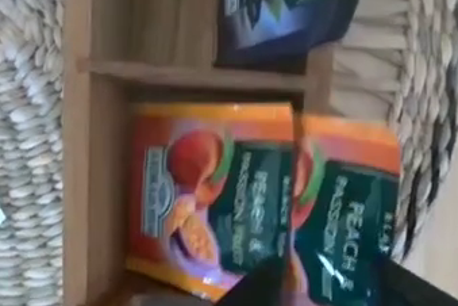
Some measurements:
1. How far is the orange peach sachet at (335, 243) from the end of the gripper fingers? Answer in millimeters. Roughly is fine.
11 mm
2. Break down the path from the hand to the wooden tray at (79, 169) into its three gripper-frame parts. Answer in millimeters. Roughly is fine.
73 mm to the left, 20 mm up and 37 mm forward
